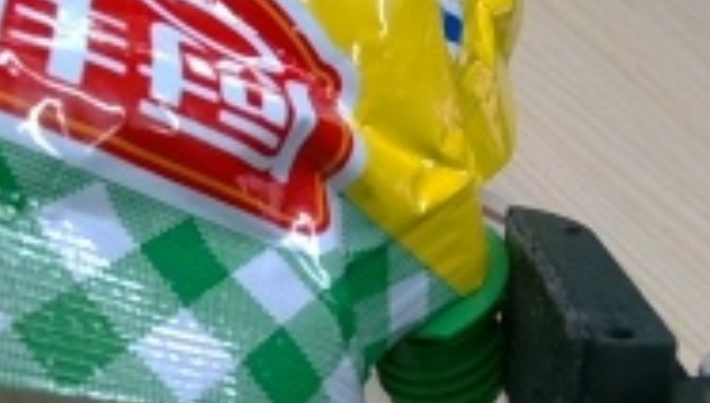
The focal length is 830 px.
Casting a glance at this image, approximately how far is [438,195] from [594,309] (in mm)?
19

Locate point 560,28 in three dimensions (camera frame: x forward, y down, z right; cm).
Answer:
(41.0, -8.5, 10.1)

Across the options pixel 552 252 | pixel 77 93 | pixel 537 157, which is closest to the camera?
pixel 77 93

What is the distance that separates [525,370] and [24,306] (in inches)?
2.13

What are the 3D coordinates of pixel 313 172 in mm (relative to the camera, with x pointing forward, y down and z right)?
(71, -2, -4)

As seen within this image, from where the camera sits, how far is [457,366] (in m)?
0.092

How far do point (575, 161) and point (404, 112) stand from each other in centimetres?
27.2

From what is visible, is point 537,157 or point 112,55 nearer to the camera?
point 112,55

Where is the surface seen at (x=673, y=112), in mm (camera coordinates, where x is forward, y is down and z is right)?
(393, -42, 152)

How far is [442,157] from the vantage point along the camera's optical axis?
79 mm

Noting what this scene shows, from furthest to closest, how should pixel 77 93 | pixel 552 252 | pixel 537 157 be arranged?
pixel 537 157
pixel 552 252
pixel 77 93

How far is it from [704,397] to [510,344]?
0.083ft

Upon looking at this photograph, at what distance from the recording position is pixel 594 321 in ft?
0.255

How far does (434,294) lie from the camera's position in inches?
3.36

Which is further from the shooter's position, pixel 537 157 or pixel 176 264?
pixel 537 157

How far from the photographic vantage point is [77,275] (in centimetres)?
6.0

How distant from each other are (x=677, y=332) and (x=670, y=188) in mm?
82

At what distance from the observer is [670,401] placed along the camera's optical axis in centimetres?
7.4

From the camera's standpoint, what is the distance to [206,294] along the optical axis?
2.56 inches

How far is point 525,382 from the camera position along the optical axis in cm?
9.0

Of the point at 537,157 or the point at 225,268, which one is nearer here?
the point at 225,268

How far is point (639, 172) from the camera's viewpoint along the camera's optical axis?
1.133ft
